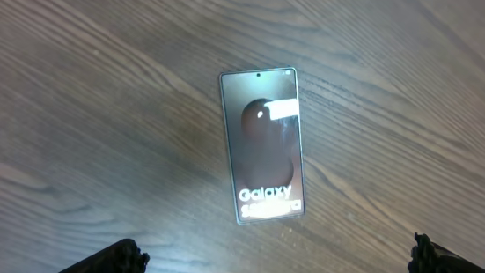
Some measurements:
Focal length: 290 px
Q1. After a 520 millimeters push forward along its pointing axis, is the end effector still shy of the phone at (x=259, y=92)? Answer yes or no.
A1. no

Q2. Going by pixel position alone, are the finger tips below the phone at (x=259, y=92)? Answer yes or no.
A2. Yes.

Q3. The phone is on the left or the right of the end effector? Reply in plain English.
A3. That's left.

